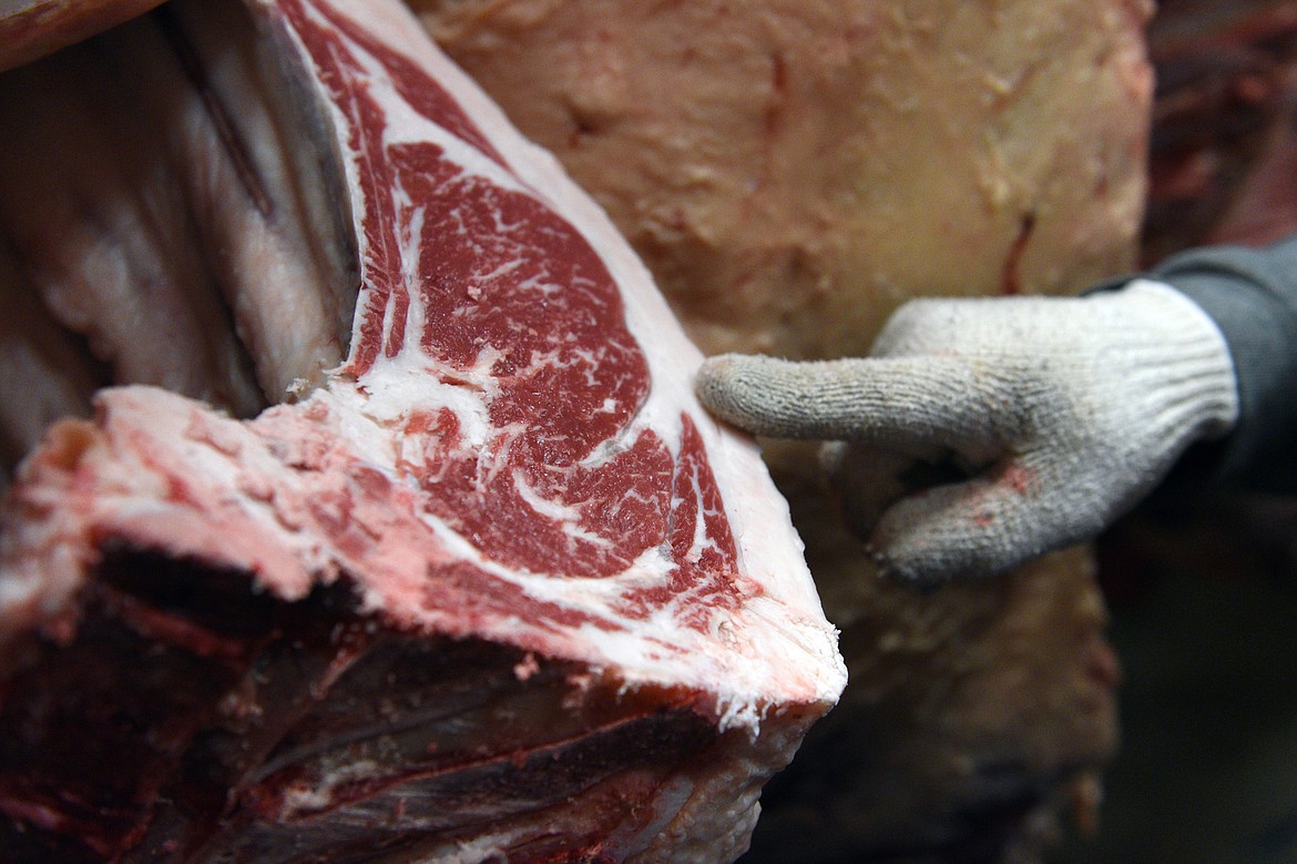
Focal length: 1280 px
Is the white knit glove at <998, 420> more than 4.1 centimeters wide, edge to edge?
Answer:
Yes.
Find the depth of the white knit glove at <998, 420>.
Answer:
44.7 centimeters.
